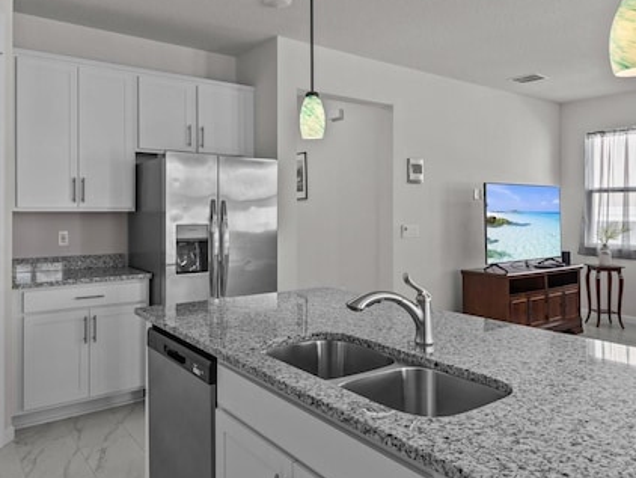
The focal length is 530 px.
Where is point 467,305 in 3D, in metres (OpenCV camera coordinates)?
(1.53, 0.68, 5.73)

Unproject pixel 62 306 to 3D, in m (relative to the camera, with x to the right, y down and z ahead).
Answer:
(-1.61, 0.43, 3.22)

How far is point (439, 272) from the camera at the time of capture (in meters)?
5.63

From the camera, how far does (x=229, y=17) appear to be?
3712mm

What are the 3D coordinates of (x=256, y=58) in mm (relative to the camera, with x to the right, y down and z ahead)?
(-515, -1513, 4372)

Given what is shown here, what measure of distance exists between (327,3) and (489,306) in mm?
3405

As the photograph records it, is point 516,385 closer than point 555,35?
Yes

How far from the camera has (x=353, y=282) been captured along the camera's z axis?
571 centimetres

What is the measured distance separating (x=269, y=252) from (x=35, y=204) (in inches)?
66.0

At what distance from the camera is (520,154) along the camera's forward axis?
21.6ft

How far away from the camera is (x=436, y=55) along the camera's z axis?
4812mm

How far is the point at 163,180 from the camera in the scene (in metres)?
3.46

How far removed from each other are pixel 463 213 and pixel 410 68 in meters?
1.66

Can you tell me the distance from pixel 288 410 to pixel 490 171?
209 inches

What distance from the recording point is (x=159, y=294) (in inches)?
139

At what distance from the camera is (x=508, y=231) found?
19.3 feet

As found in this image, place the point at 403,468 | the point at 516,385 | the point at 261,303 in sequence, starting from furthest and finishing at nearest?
the point at 261,303 > the point at 516,385 > the point at 403,468

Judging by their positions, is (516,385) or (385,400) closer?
(516,385)

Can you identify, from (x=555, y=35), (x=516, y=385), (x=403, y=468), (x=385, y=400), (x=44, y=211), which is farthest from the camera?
(x=555, y=35)

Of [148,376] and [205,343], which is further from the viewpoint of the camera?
[148,376]

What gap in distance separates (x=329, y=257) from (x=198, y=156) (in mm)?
2330

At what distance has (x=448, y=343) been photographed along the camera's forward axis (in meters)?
1.79

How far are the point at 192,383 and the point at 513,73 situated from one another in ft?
16.1
